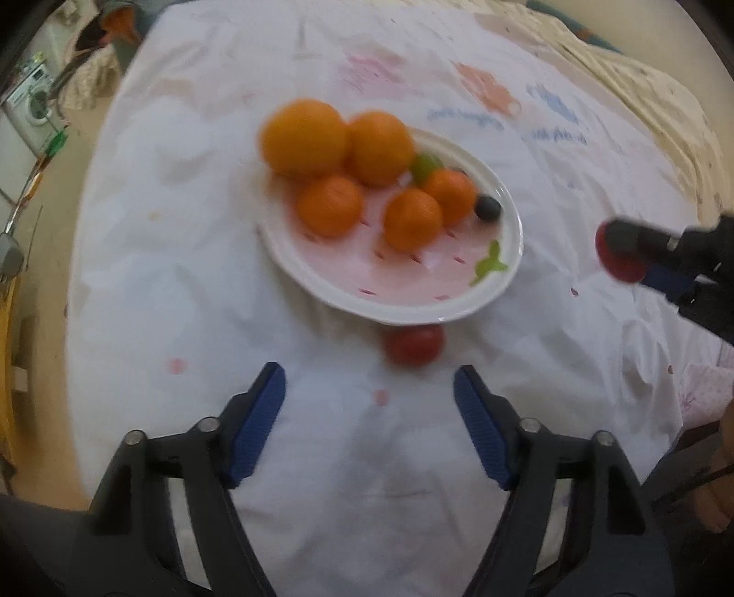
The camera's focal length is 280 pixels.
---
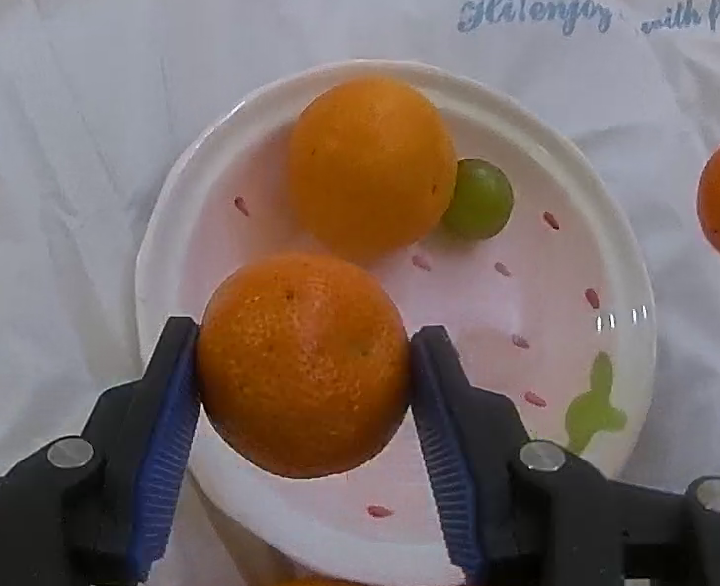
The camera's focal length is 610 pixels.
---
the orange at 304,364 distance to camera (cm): 10
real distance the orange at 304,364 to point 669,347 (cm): 21
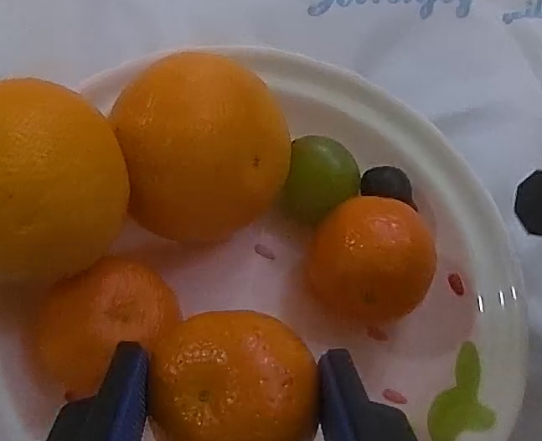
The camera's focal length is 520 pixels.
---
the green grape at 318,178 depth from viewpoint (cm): 18
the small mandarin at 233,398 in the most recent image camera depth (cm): 11
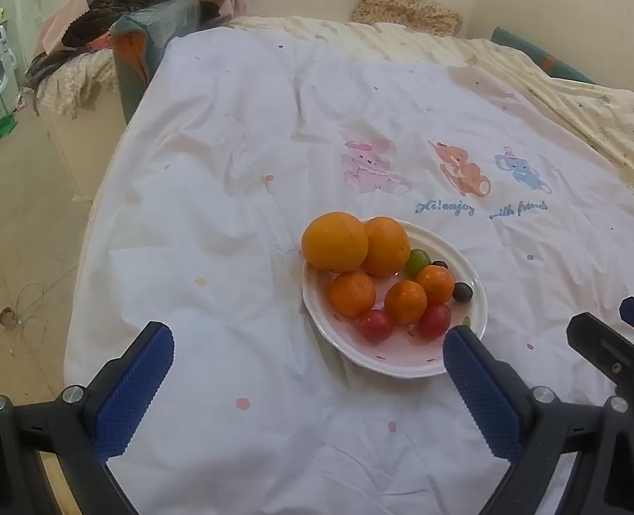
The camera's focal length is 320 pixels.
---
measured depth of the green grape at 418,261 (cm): 34
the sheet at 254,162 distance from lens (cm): 41
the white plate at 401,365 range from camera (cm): 26
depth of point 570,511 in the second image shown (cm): 7
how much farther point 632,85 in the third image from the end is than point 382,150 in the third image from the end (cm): 9
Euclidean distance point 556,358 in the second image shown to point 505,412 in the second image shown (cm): 16
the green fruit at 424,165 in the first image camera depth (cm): 21
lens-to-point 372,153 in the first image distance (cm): 19
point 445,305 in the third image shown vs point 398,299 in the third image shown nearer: point 398,299 in the third image shown
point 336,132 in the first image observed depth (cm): 16
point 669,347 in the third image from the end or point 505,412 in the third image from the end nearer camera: point 505,412 in the third image from the end
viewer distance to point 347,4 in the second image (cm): 26
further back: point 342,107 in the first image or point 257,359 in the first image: point 342,107 in the first image
